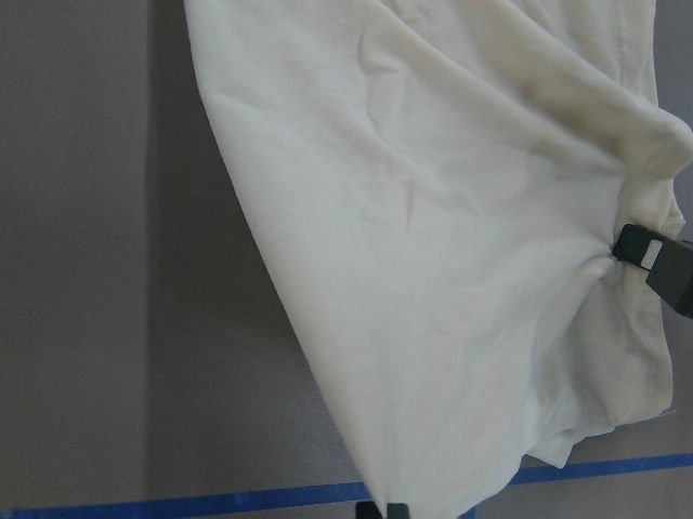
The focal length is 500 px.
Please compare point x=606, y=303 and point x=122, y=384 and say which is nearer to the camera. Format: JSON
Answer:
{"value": "point x=122, y=384"}
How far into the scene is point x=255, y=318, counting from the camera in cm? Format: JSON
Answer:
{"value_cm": 24.4}
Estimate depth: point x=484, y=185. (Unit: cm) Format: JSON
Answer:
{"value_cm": 27.7}
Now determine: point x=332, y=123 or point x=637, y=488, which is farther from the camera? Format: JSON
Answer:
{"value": "point x=637, y=488"}
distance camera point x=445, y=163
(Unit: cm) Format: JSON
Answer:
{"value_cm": 26.7}
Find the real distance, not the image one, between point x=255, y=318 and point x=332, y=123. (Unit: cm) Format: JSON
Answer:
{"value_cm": 9.9}
